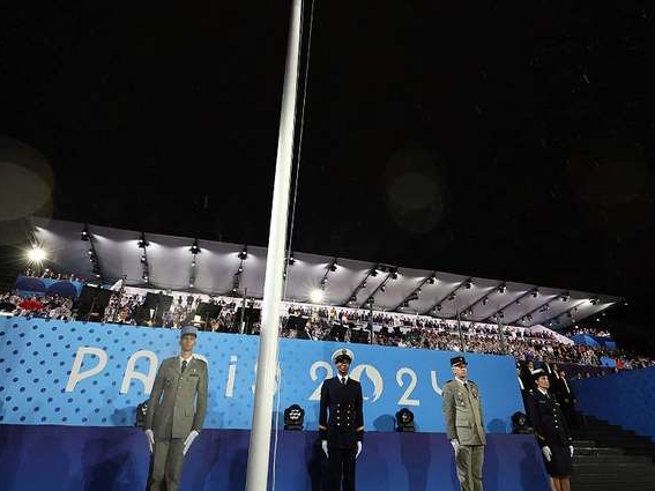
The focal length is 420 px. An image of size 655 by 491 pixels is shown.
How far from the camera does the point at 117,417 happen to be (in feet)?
27.0

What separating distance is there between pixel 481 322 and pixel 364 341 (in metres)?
16.4

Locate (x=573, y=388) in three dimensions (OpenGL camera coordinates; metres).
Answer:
(9.37, -5.40, -16.39)

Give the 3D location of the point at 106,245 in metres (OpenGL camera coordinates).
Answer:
(-9.43, 0.05, -18.34)

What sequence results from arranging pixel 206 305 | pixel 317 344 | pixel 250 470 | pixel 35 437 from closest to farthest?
pixel 250 470
pixel 35 437
pixel 317 344
pixel 206 305

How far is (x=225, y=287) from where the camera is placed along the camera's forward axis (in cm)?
2248

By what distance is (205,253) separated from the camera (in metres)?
18.9

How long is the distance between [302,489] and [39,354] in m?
5.42

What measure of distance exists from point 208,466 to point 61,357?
13.2 feet

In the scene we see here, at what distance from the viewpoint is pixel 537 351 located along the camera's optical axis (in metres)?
20.1

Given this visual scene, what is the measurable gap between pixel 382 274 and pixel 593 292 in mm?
11005

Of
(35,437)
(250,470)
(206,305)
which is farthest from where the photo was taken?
(206,305)

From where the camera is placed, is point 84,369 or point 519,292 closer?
point 84,369

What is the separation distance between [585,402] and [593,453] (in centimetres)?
567

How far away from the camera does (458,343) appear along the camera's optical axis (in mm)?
20139

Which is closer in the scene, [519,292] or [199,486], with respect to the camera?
[199,486]

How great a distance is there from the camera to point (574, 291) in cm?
2182

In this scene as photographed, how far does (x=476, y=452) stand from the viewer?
5.64 m

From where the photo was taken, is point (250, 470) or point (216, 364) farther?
point (216, 364)

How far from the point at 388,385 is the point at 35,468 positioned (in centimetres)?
667

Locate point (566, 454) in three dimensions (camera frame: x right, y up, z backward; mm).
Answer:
(3213, -2784, -5846)

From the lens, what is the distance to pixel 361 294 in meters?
22.9

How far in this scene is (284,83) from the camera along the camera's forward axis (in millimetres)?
4486
